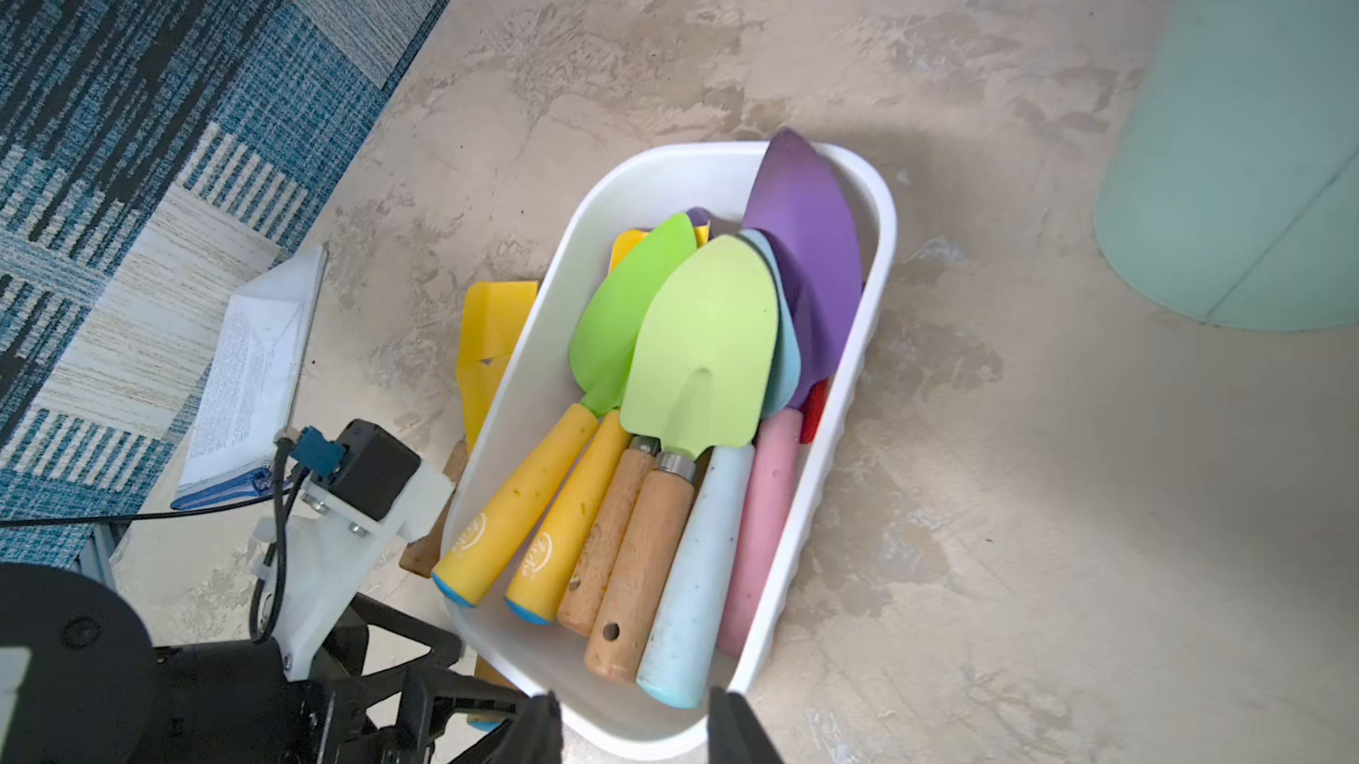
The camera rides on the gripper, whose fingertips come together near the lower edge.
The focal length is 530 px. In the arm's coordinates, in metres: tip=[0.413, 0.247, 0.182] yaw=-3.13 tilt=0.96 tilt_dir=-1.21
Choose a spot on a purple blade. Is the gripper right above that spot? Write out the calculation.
Purple blade: at (799, 209)
Going straight down, the gripper lands at: (797, 701)
Error right in the image ≈ 0.034 m
Error up in the image ≈ 0.184 m
Image right, in the arm's axes = (cos(yaw), sin(yaw)) = (cos(-3.13), sin(-3.13)) = (-1.000, -0.012)
Image up, in the arm's axes = (-sin(yaw), cos(yaw)) = (0.012, -1.000)
Move = error right × image right + error up × image up = 0.034 × (-1.000, -0.012) + 0.184 × (0.012, -1.000) = (-0.032, -0.184) m
Goal = tip + move = (0.413, 0.247) + (-0.032, -0.184) = (0.381, 0.063) m
Length of the move = √((-0.032)² + (-0.184)²) = 0.187 m
Lined up (within 0.02 m)? 0.187 ≥ 0.02, so no
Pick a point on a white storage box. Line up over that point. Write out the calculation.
White storage box: at (673, 180)
Going straight down, the gripper lands at: (797, 701)
Error right in the image ≈ -0.026 m
Error up in the image ≈ 0.231 m
Image right, in the arm's axes = (cos(yaw), sin(yaw)) = (cos(-3.13), sin(-3.13)) = (-1.000, -0.012)
Image up, in the arm's axes = (-sin(yaw), cos(yaw)) = (0.012, -1.000)
Move = error right × image right + error up × image up = -0.026 × (-1.000, -0.012) + 0.231 × (0.012, -1.000) = (0.029, -0.231) m
Goal = tip + move = (0.413, 0.247) + (0.029, -0.231) = (0.442, 0.016) m
Length of the move = √(0.029² + (-0.231)²) = 0.233 m
Lined up already (within 0.02 m)? 0.233 ≥ 0.02, so no
